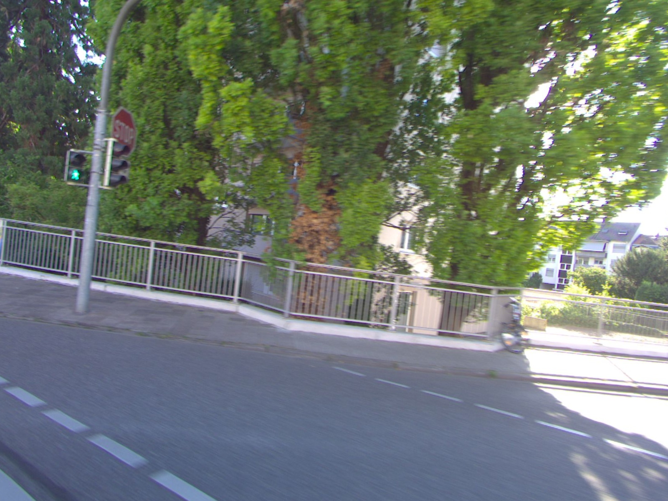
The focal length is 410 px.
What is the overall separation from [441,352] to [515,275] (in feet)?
10.5

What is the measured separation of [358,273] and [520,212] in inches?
180

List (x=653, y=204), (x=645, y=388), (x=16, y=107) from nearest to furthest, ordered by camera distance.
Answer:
(x=645, y=388)
(x=653, y=204)
(x=16, y=107)

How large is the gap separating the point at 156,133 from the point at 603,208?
10149 mm

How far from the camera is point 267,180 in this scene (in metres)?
8.91

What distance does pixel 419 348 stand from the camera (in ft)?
26.9

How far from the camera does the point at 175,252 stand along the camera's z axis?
9.50 meters

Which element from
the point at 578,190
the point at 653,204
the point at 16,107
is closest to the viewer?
the point at 653,204

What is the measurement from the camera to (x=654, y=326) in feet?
35.2

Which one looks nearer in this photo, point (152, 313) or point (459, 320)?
point (152, 313)

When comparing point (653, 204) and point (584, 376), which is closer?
point (584, 376)

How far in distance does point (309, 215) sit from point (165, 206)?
3357 mm

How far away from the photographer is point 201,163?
11.2 meters

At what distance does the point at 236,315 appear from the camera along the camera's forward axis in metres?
8.96

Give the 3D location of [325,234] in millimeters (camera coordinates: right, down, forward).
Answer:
(-202, -324, 8903)

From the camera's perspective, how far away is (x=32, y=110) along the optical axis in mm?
21900

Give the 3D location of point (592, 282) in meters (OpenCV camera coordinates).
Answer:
(33.11, 3.97, 53.08)

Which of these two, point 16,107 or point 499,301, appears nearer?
point 499,301

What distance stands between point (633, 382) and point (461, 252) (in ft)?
12.8

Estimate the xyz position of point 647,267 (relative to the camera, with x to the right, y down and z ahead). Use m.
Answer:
(36.68, 1.95, 48.59)

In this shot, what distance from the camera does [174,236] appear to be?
33.2 feet

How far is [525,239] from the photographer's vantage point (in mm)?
9275

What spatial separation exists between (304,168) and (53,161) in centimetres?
1980
